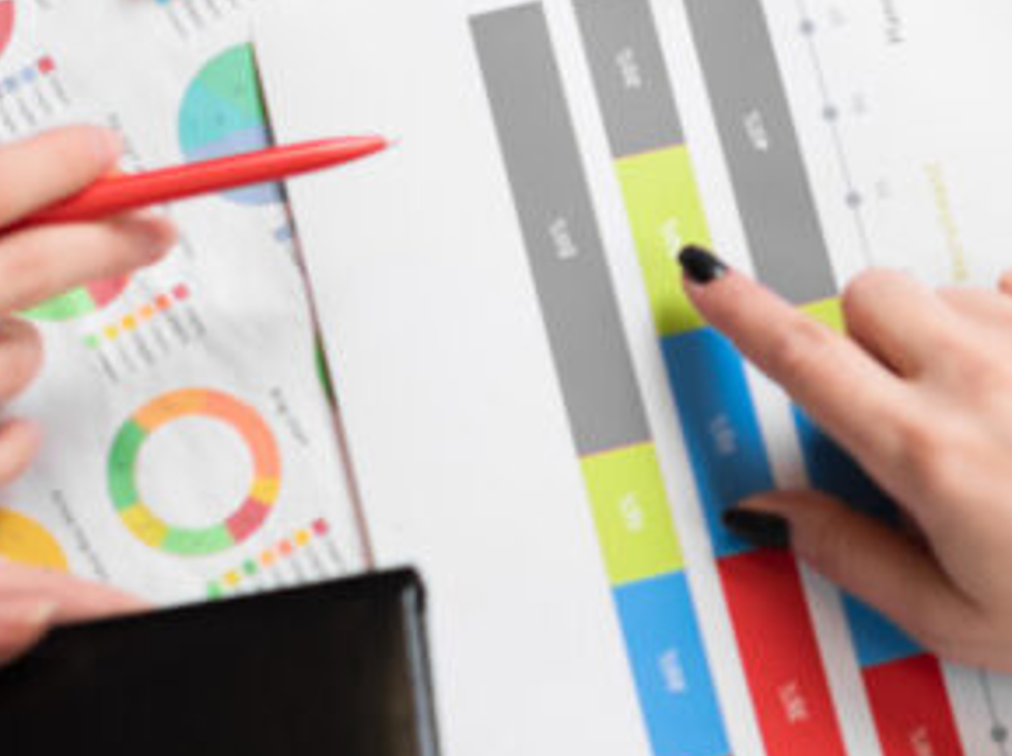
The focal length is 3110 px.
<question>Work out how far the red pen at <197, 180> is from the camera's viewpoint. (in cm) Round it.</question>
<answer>Roughly 76 cm.</answer>
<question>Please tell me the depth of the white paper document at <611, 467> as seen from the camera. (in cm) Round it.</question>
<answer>Somewhere near 79 cm.</answer>
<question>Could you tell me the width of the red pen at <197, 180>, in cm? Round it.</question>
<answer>Around 1 cm, I'd say.</answer>
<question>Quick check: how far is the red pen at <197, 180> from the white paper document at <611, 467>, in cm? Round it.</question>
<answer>13 cm</answer>
